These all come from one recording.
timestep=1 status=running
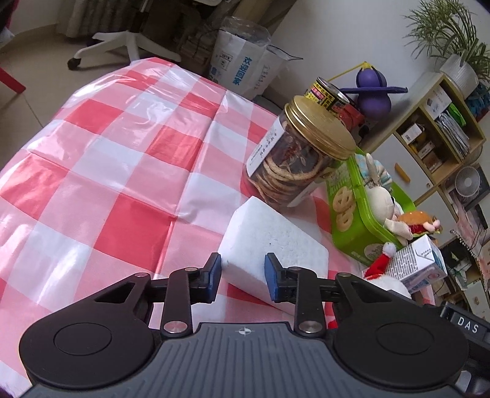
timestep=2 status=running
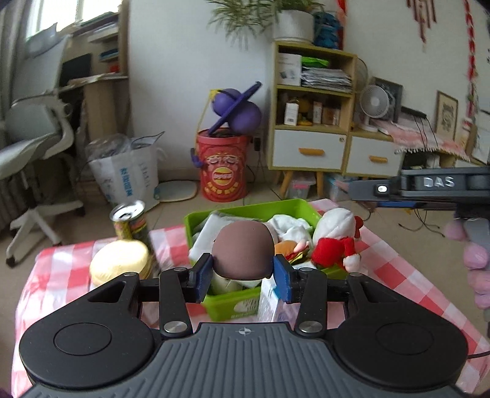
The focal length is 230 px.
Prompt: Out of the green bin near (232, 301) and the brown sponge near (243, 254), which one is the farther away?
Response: green bin

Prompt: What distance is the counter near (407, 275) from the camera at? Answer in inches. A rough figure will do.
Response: 14

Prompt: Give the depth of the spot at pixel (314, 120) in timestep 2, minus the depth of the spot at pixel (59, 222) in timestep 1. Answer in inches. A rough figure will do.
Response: 38

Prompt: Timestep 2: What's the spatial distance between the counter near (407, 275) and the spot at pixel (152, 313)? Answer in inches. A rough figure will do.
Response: 18

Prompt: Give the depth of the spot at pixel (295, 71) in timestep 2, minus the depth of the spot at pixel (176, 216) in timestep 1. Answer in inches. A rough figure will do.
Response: 27

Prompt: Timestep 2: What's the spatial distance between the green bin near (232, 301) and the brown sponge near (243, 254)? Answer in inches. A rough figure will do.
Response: 6

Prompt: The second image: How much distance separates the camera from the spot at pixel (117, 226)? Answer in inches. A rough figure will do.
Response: 12

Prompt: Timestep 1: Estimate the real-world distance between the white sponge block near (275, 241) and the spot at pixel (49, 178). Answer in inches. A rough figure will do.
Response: 8

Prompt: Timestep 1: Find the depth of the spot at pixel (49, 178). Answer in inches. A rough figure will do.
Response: 6

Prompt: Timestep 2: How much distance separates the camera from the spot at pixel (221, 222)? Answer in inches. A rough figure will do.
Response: 13

